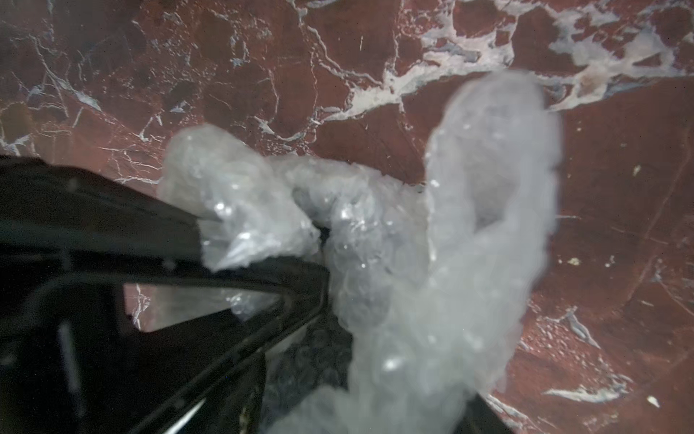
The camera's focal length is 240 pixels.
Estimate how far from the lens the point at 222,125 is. approx. 185 mm
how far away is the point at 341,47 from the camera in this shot approx. 159 mm
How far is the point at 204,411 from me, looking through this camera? approx. 63 mm
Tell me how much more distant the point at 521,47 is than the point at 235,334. approx. 60 mm
